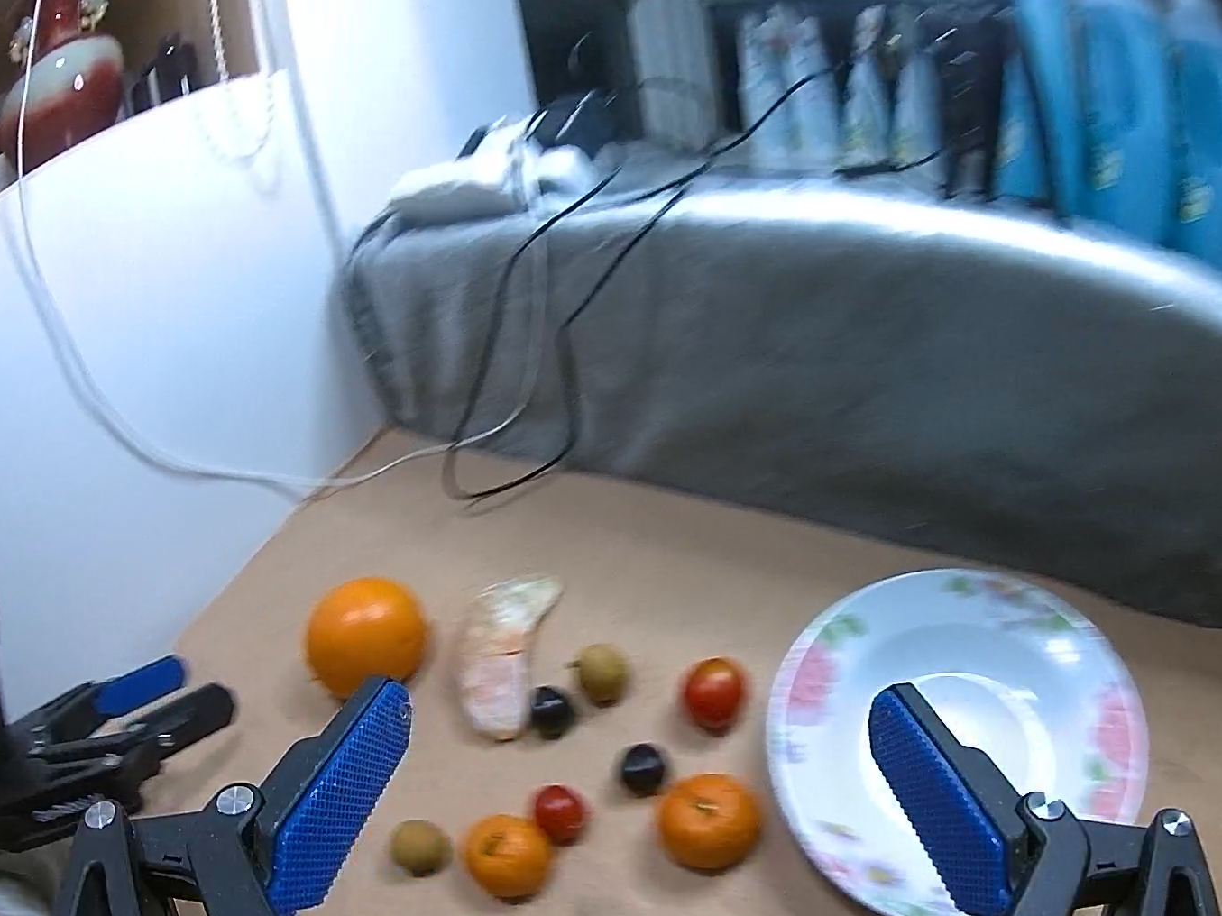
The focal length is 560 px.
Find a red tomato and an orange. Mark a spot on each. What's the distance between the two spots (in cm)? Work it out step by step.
Red tomato: pixel (714, 687), depth ~ 23.9 cm
Orange: pixel (363, 630), depth ~ 26.3 cm
Difference in the image plane ~ 17.8 cm
Depth difference = 26.3 - 23.9 = 2.4 cm
Total distance = sqrt(difference in the image plane**2 + depth difference**2) = sqrt(17.8**2 + 2.4**2) = 18.0 cm
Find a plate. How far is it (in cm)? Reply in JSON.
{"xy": [1020, 674], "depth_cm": 21.9}
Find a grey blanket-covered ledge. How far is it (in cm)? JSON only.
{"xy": [975, 381], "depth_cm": 22.6}
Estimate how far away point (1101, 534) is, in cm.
22.8
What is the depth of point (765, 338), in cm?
27.3
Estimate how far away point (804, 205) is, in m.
0.24
